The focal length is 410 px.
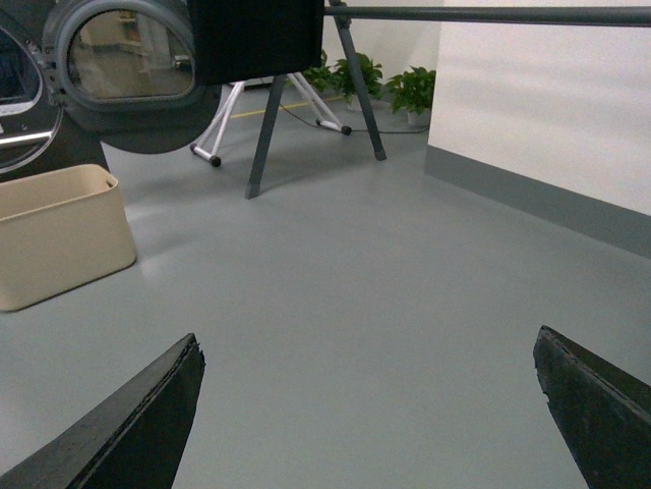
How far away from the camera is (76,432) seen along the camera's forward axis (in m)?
0.066

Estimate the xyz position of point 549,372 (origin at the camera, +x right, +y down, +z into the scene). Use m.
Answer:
(0.051, 0.028, 0.092)

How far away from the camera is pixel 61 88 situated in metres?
1.121

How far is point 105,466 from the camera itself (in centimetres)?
6.3

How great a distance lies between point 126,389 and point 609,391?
3.56 inches

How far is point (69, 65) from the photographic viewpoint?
1.094 metres

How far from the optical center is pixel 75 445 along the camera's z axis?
66 millimetres

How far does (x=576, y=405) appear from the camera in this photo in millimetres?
84

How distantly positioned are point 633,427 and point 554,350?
2.2 cm

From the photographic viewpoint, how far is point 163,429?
0.263 feet

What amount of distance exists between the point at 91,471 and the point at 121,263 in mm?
1152

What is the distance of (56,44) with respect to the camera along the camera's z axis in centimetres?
106.3

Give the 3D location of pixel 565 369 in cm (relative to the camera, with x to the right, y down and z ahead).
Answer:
(5.2, 2.6, 8.7)

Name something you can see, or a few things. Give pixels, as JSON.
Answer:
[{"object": "hamper", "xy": [56, 234]}]

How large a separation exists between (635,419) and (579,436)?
0.016 metres
